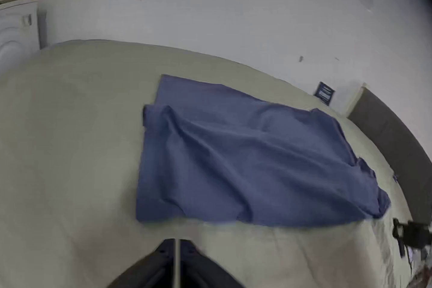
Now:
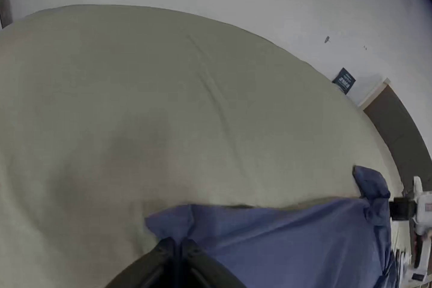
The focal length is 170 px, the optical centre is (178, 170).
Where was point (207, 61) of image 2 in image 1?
[202, 76]
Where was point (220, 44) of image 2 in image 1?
[212, 68]
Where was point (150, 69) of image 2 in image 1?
[169, 76]
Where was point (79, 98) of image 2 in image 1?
[132, 83]
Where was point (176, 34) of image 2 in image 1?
[182, 62]
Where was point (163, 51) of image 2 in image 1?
[175, 69]
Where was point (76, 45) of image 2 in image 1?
[119, 62]
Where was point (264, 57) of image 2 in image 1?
[245, 76]
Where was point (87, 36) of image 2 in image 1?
[124, 59]
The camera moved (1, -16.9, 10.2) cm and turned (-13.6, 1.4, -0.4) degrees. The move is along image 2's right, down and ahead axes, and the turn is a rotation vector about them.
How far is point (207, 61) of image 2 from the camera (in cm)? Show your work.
Same point in image 1: (202, 76)
Lens distortion: too large to triangulate
Depth by eye ≈ 25.4 cm
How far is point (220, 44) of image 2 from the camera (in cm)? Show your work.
Same point in image 1: (212, 68)
Lens distortion: too large to triangulate
Depth by eye ≈ 32.4 cm
